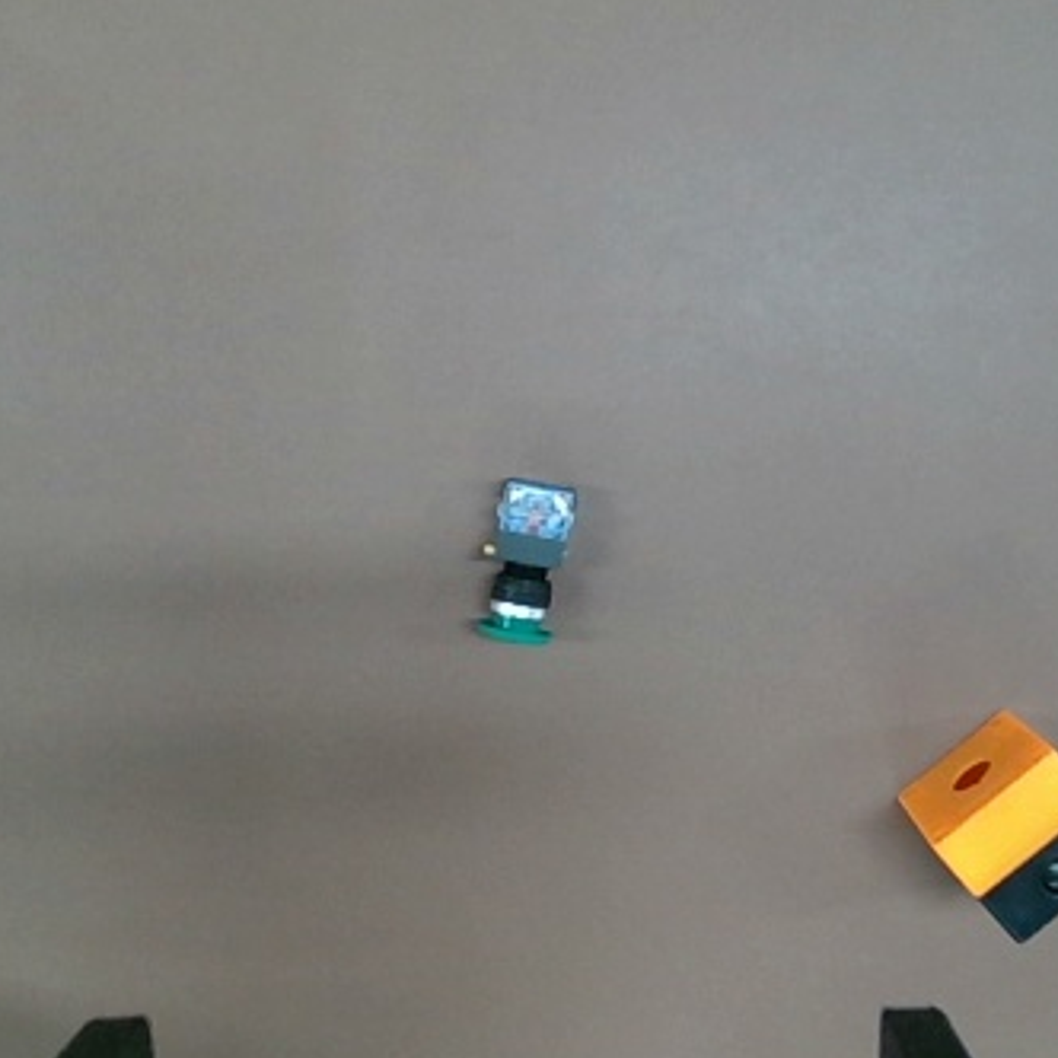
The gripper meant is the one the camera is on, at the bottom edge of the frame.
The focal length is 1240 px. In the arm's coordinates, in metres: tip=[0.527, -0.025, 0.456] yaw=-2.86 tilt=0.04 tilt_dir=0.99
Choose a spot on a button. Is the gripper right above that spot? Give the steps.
Button: at (524, 559)
Spot straight below the gripper: (598, 573)
Gap right in the picture ≈ -0.035 m
Gap up in the picture ≈ 0.011 m
Picture right, in the arm's axes = (cos(yaw), sin(yaw)) = (cos(-2.86), sin(-2.86)) = (-0.961, -0.278)
Picture up, in the arm's axes = (-sin(yaw), cos(yaw)) = (0.278, -0.961)
Move = gap right · picture right + gap up · picture up = -0.035 · (-0.961, -0.278) + 0.011 · (0.278, -0.961) = (0.037, -0.001) m
New position = tip + move = (0.527, -0.025) + (0.037, -0.001) = (0.564, -0.026) m
Distance to move = √(0.037² + (-0.001)²) = 0.037 m
Lined up (within 0.02 m)? 0.037 ≥ 0.02, so no
